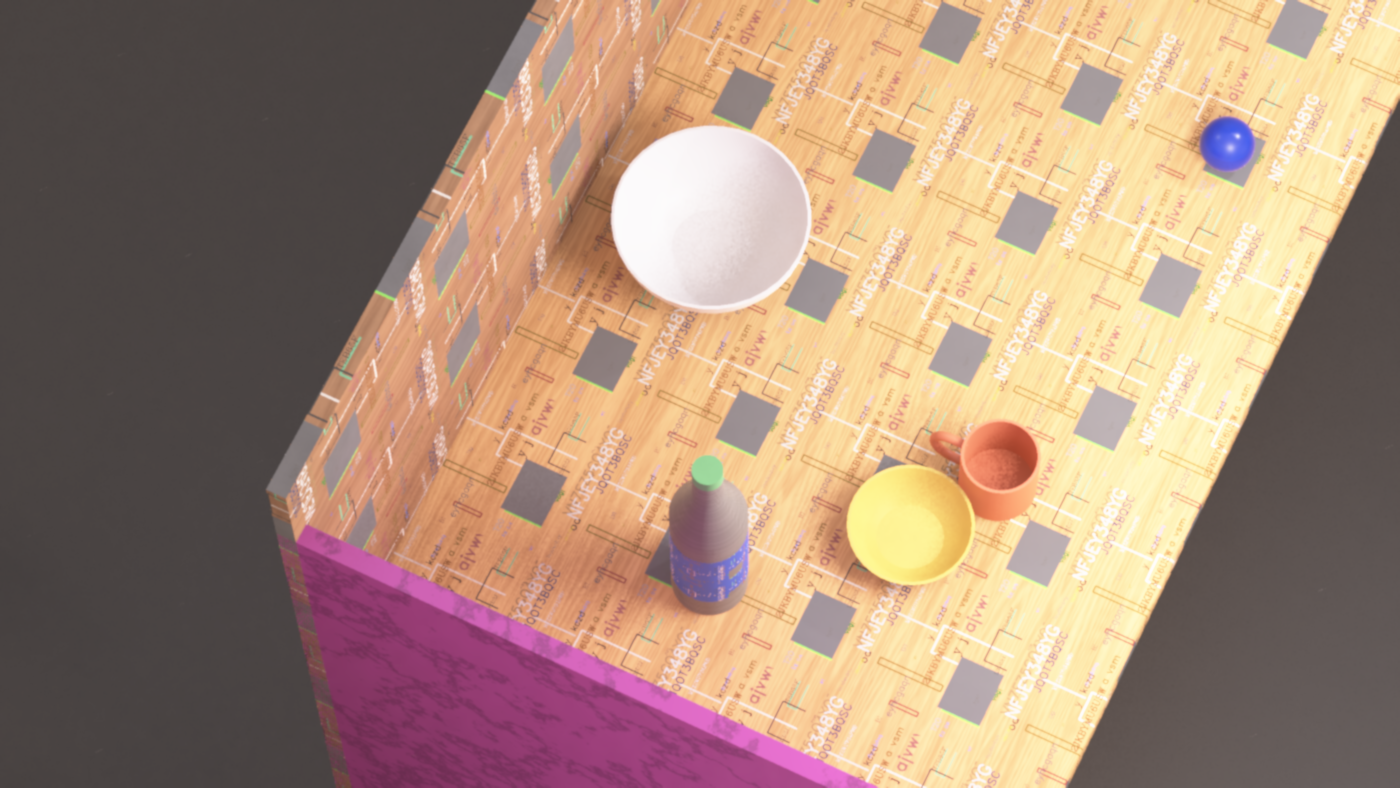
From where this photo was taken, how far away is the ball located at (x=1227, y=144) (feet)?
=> It's roughly 17.7 ft from the lens.
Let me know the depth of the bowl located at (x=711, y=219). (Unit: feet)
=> About 17.8 ft from the camera.
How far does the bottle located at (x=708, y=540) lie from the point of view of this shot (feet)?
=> I'd say 16.7 ft.
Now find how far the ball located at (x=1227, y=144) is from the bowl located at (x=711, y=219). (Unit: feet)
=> My estimate is 1.7 ft.
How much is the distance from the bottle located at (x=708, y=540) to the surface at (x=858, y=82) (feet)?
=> Estimated: 2.0 ft.
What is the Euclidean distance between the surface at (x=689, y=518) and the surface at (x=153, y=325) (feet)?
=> I get 4.7 ft.
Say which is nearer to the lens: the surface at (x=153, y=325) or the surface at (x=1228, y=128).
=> Closer: the surface at (x=1228, y=128)
